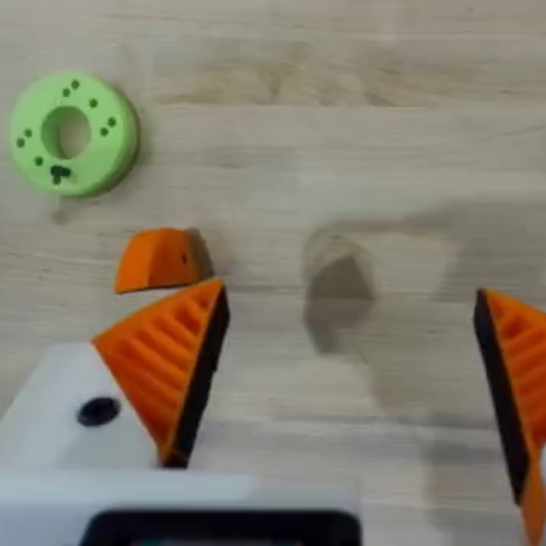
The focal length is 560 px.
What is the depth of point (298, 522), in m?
0.106
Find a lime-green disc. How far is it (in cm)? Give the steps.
Location: (67, 93)
Edges: (9, 133), (137, 133)
Apparent size = 137 − 9 = 128 px
True size ≈ 9.2 cm
Depth = focal length × true size / apparent size = 560 × 9.2 / 128 = 40.2 cm
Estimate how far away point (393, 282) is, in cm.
39.3
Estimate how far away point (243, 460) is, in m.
0.404
